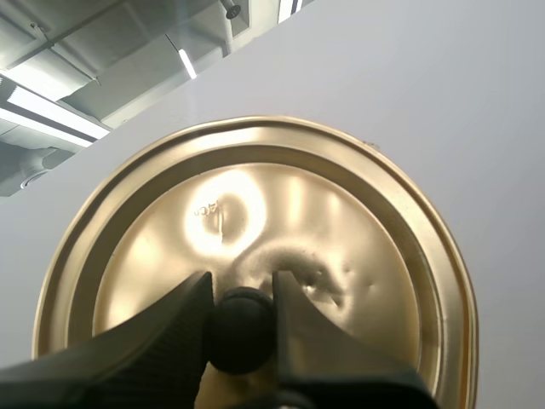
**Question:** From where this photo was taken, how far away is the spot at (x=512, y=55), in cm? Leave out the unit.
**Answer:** 26.3

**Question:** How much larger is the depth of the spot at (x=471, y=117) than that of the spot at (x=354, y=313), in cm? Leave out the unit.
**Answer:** 12.2

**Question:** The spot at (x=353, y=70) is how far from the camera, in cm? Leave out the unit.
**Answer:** 26.4

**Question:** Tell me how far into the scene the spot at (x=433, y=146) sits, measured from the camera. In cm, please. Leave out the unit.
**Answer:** 24.7

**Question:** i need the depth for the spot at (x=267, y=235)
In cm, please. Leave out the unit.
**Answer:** 13.7

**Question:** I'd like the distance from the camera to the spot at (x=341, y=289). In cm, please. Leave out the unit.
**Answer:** 13.1

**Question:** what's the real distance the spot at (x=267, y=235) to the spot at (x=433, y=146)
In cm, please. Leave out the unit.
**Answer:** 17.2

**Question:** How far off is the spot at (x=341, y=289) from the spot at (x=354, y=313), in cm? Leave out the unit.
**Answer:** 1.0

